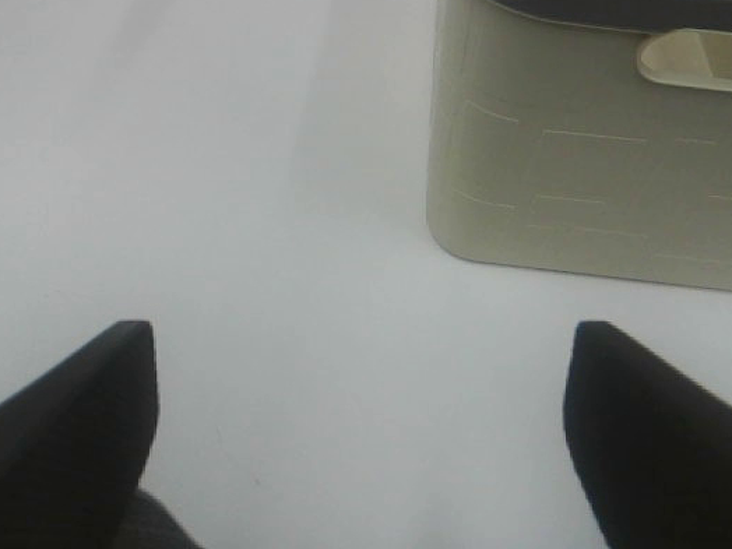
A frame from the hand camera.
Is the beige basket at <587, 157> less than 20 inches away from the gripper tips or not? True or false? True
